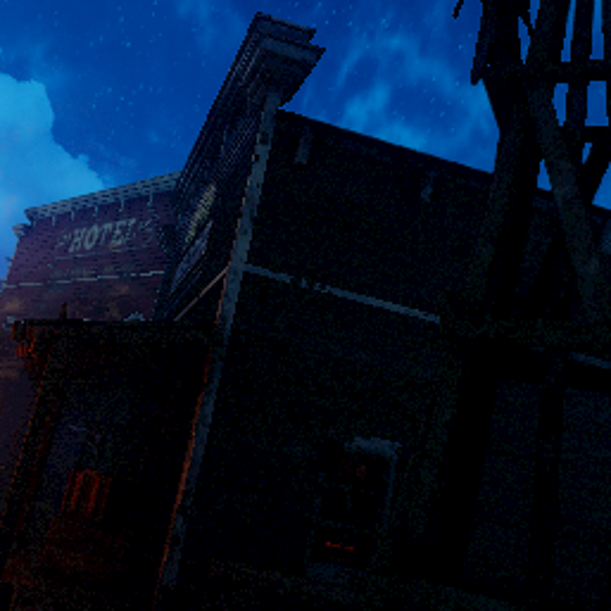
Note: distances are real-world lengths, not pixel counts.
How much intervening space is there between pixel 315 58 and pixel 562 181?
20.2ft

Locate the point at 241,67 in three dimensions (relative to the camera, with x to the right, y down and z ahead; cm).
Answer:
(-95, -349, 1074)

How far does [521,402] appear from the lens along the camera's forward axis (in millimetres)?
10403

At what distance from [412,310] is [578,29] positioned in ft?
17.4

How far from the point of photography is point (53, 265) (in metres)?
33.1

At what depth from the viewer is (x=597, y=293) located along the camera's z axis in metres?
4.27

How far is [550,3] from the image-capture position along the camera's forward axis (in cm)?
516

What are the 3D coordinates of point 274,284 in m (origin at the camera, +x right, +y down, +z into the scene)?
(-0.42, -0.31, 9.61)

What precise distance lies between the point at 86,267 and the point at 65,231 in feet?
11.1

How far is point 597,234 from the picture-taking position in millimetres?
11264

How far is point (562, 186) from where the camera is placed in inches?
179

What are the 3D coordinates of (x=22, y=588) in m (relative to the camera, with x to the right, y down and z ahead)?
(-3.02, 2.96, 8.13)

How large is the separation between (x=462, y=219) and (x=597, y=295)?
21.3 feet

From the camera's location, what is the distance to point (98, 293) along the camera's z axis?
97.4 ft

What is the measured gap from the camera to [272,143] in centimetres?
992

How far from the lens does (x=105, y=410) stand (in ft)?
66.1

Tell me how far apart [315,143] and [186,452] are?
14.2 feet
